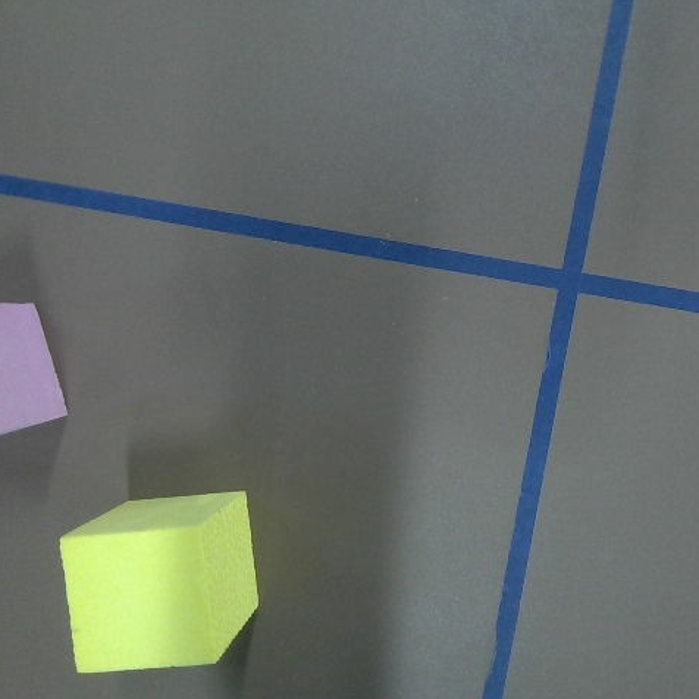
### If the yellow block at (159, 580) stays put and the light pink block at (11, 367) is nudged so they separate, which way is the light pink block at (11, 367) nudged, right or left, as the camera sees it?
A: right B: left
B: left

### After a horizontal flip of the image, would the light pink block at (11, 367) sit on the right side of the yellow block at (159, 580)?
A: yes B: no
A: yes

